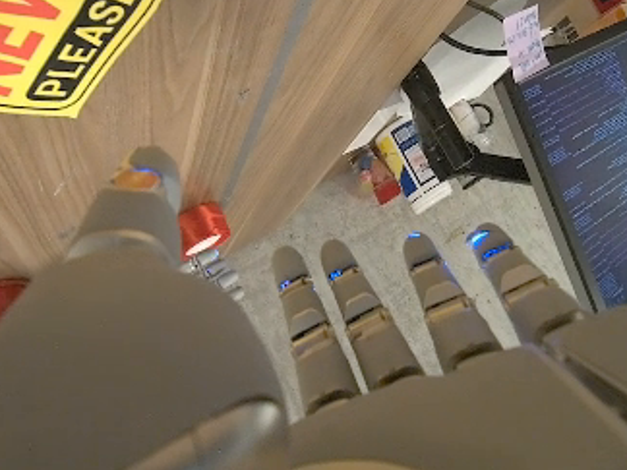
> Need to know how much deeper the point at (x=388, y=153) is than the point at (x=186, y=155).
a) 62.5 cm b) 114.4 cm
a) 62.5 cm
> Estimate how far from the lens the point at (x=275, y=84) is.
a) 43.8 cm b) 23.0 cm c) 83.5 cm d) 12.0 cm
a) 43.8 cm
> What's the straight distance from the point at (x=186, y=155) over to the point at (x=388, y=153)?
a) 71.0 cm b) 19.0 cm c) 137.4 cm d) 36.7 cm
a) 71.0 cm
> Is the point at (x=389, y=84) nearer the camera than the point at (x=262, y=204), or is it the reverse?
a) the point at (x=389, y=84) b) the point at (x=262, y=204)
a) the point at (x=389, y=84)
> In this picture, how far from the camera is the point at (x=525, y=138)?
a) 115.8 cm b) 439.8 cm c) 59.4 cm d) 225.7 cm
c) 59.4 cm
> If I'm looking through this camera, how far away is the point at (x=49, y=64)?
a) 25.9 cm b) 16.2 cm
a) 25.9 cm
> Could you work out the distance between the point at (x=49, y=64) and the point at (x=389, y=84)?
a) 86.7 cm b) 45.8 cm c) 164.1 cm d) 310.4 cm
b) 45.8 cm
